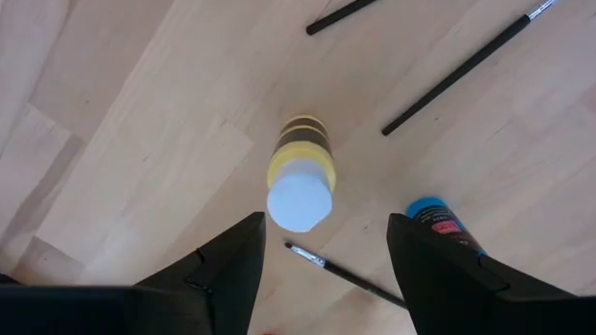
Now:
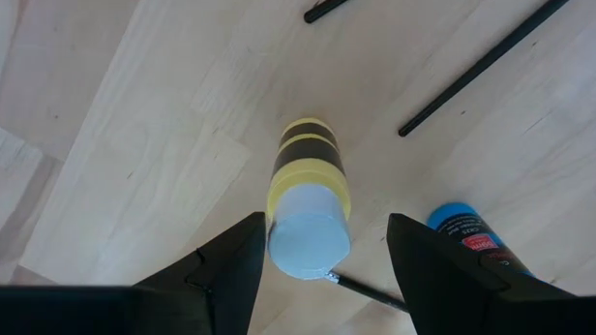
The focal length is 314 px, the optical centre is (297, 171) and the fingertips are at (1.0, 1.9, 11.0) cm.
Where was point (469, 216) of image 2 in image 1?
[440, 208]
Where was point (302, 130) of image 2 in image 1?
[300, 122]
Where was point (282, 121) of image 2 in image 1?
[282, 117]
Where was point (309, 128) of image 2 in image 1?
[305, 121]
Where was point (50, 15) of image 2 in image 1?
[94, 16]
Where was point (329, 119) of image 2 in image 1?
[322, 117]
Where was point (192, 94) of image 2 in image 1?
[205, 90]
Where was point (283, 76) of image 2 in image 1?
[285, 78]
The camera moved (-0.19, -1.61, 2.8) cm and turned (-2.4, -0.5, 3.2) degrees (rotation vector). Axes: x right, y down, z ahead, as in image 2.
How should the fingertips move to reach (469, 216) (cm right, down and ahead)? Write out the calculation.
In image 1: (440, 208)
Lens distortion: small
With the camera's turn undone = (440, 208) rotated by (2.4, 0.5, -3.2) degrees = (444, 187)
Shift in y = 187 - 216 = -29 px
Pixels from centre = 187 - 171 = 16 px
Depth = (focal length * move down - pixels from centre * move ahead) / shift = (314 * (-1.61) - 16 * 2.8) / (-29) = (-505.54 - 44.8) / (-29) = -550.34 / (-29) = 19.0 cm
Right of the camera = (x - centre x) * depth / focal length = (469 - 297) * 19.0 / 314 = 10.4 cm
Down from the camera = (y - centre y) * depth / focal length = (216 - 171) * 19.0 / 314 = 2.7 cm
Offset = (right, down, depth) - fingertips = (10.4, 2.7, 19.0) - (1.0, 1.9, 11.0) = (9.4, 0.8, 8.0) cm
Would closing now pinch that exact spot? no
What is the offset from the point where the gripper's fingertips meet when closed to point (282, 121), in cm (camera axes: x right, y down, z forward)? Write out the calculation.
In image 1: (282, 117)
Lens distortion: small
With the camera's turn undone = (282, 117) rotated by (2.4, 0.5, -3.2) degrees = (281, 104)
Shift in y = 104 - 121 = -17 px
Pixels from centre = 104 - 171 = -67 px
Depth = (focal length * move down - pixels from centre * move ahead) / shift = (314 * (-1.61) - (-67) * 2.8) / (-17) = (-505.54 - (-187.6)) / (-17) = -317.94 / (-17) = 18.7 cm
Right of the camera = (x - centre x) * depth / focal length = (282 - 297) * 18.7 / 314 = -0.9 cm
Down from the camera = (y - centre y) * depth / focal length = (121 - 171) * 18.7 / 314 = -3.0 cm
Offset = (right, down, depth) - fingertips = (-0.9, -3.0, 18.7) - (1.0, 1.9, 11.0) = (-1.9, -4.9, 7.7) cm
Would closing now pinch that exact spot? no
